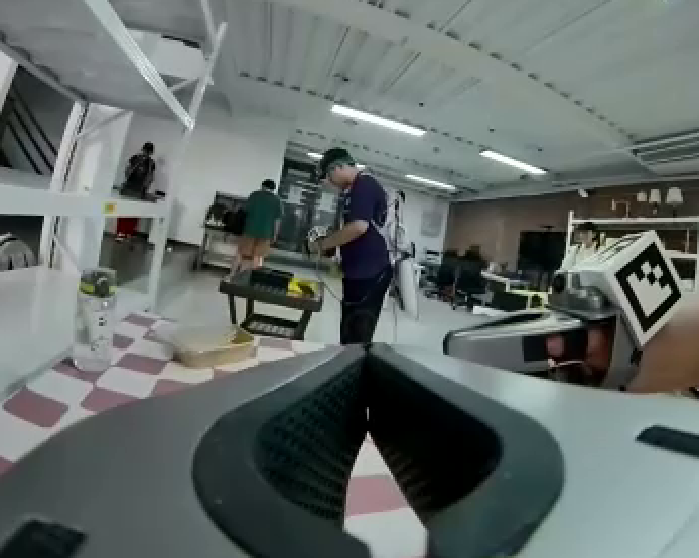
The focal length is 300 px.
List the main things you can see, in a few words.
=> Bottle, shallow container, checkered cloth, cart, people, shelves, black-and-white marker
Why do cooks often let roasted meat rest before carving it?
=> So it keeps more juice
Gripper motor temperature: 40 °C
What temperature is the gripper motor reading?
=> The gripper motor is at 40 °C.
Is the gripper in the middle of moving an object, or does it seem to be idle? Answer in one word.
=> Idle
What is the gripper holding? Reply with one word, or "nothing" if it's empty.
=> Nothing
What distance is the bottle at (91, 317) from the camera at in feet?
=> 1.4 feet.
